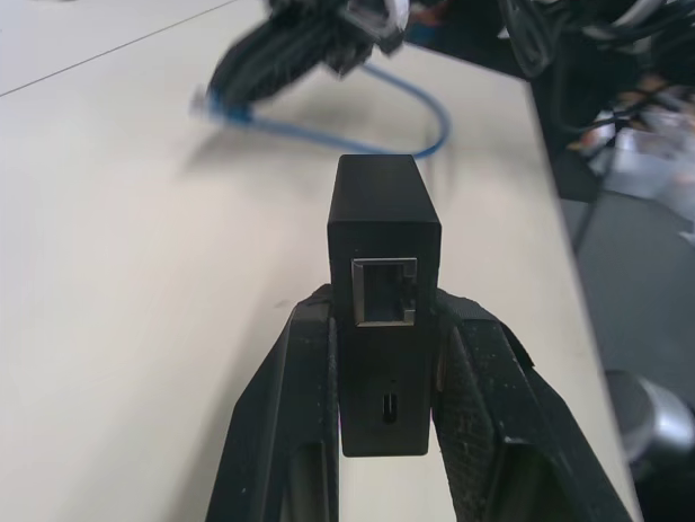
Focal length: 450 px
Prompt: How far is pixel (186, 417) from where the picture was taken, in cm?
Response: Roughly 16.4 cm.

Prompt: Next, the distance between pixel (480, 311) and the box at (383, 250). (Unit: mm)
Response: Roughly 20 mm.

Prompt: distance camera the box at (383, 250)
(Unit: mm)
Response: Roughly 78 mm.

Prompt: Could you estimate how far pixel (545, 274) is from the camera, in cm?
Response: Roughly 27.9 cm.

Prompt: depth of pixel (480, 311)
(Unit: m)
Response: Roughly 0.079 m.

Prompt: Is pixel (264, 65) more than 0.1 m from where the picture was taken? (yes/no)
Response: Yes.

